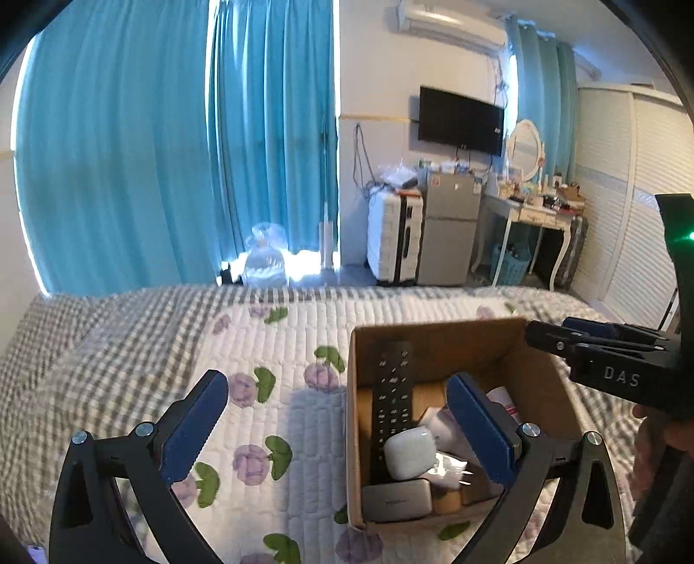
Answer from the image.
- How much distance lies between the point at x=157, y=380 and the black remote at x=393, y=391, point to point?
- 28.6 cm.
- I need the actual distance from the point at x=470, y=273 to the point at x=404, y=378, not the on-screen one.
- 207.7 cm.
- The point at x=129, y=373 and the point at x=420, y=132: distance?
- 203.2 cm.
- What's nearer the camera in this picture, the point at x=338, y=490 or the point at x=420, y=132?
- The point at x=338, y=490.
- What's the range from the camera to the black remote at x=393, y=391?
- 24.7 cm.
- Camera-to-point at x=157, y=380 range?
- 27.4 cm.
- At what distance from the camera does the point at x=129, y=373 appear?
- 26.4 cm.
